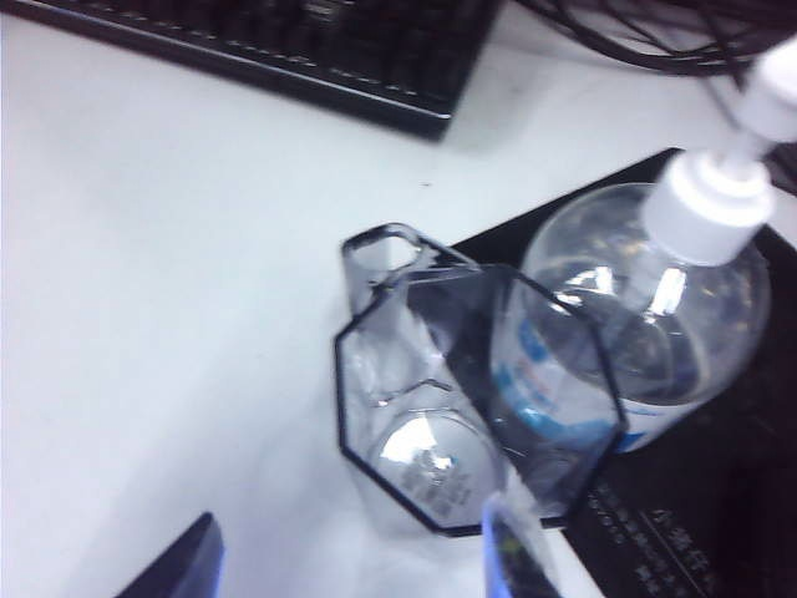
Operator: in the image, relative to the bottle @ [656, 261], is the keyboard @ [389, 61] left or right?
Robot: left
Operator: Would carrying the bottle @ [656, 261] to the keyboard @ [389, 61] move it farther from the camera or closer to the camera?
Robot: farther
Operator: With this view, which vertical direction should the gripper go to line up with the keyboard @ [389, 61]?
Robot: up
